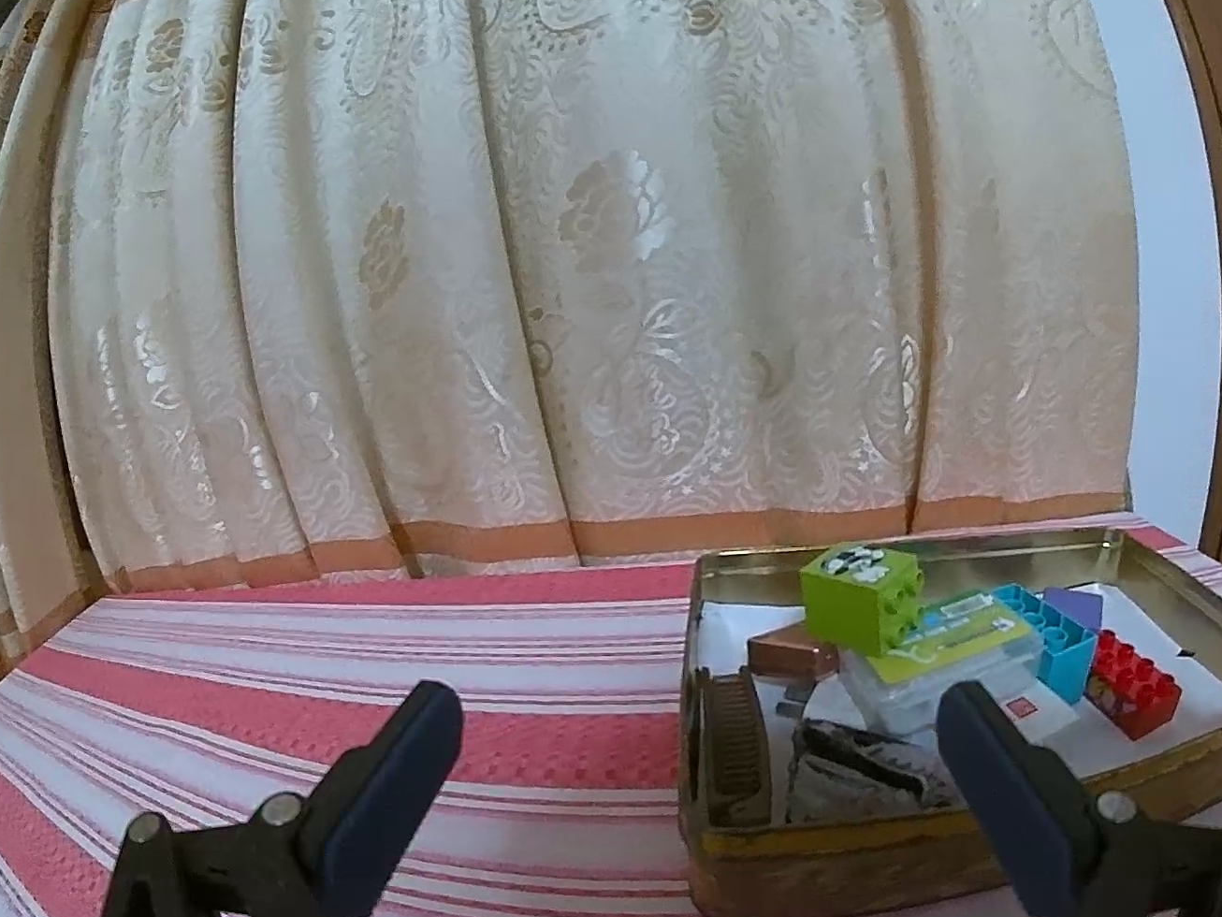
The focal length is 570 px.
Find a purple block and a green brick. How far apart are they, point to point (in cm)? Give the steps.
Purple block: pixel (1085, 603), depth ~ 28.1 cm
Green brick: pixel (862, 594), depth ~ 21.2 cm
Difference across the image ~ 16.8 cm
Depth difference = 28.1 - 21.2 = 6.9 cm
Total distance = sqrt(difference across the image**2 + depth difference**2) = sqrt(16.8**2 + 6.9**2) = 18.2 cm
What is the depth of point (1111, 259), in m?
0.359
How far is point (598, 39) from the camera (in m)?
0.287
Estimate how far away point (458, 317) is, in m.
0.360
